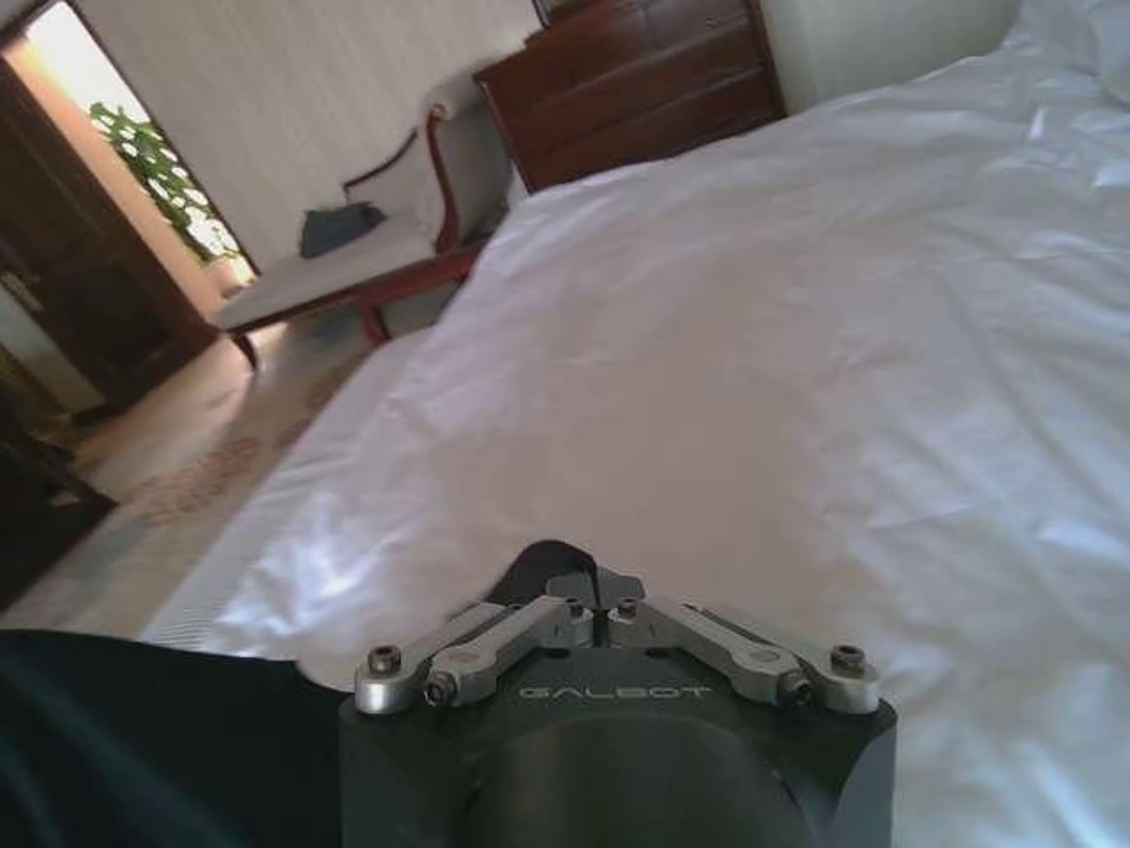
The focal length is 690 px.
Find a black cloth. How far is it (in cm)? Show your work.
Location: (327, 228)
Edges: (300, 237), (381, 211)
Span in the image = √((381 - 300)² + (237 - 211)²) = 85 px
Physical span ≈ 43.7 cm
Distance = focal length · physical span / span in the image = 690 · 43.7 / 85 = 354.7 cm
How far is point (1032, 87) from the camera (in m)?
0.997
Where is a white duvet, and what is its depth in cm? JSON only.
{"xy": [798, 370], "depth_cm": 66.8}
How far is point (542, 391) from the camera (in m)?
0.842
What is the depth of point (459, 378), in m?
0.985
